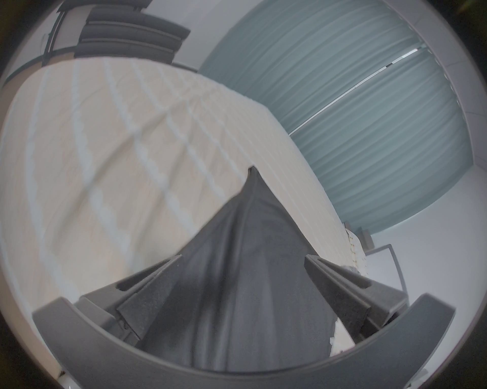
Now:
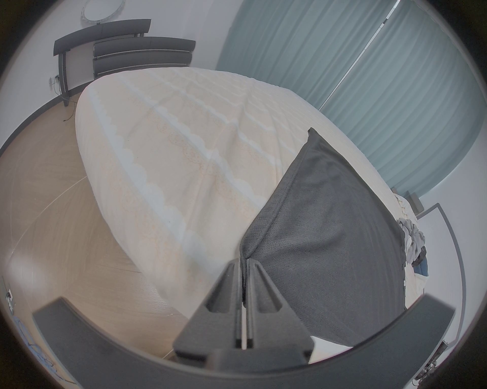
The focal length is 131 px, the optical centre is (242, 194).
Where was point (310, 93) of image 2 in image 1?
[287, 114]
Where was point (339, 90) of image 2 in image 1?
[316, 119]
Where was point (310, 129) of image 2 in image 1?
[252, 168]
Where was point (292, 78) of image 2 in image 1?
[273, 95]
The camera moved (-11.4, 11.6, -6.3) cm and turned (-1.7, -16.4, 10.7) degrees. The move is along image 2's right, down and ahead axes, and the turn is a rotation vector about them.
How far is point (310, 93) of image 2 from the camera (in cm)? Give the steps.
Match in image 1: (287, 114)
Lens distortion: too large to triangulate
Depth ≈ 113.4 cm
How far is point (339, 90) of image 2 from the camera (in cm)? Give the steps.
Match in image 1: (316, 119)
Lens distortion: too large to triangulate
Depth ≈ 94.6 cm
